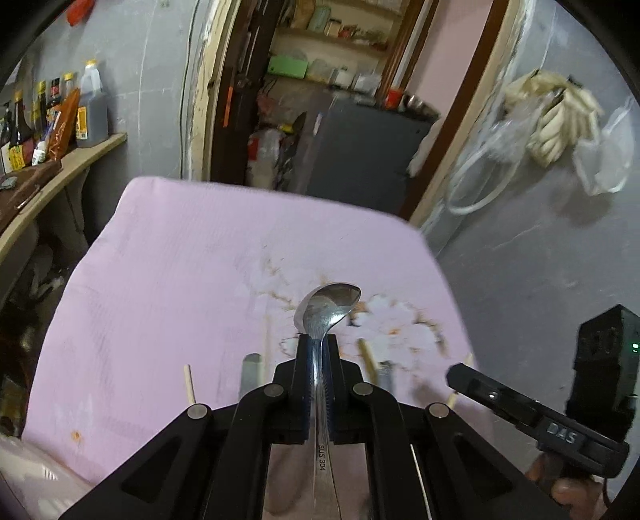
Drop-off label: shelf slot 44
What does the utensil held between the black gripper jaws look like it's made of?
Shiny metal, probably steel

camera to the pink cloth located at (x=168, y=288) distance pls
(Unit: metres) Just the number.
0.213

The point at (x=149, y=224) vs the point at (x=443, y=227), which is nearer the lens?
point at (x=149, y=224)

How far into the scene is the point at (x=235, y=215), counting from the camera? (Unit: metres) Just the number.
0.302

what is distance of the steel spoon located at (x=330, y=304) to the camera
(Unit: metres) Just the number.
0.140

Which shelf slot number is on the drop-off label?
The label gives shelf slot 44.

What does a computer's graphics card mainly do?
It processes and renders the images shown on the screen.

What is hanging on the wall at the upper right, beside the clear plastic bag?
It looks like a pair of pale rubber gloves.

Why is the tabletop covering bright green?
The covering isn't green; it is a pale pink or lilac colour.

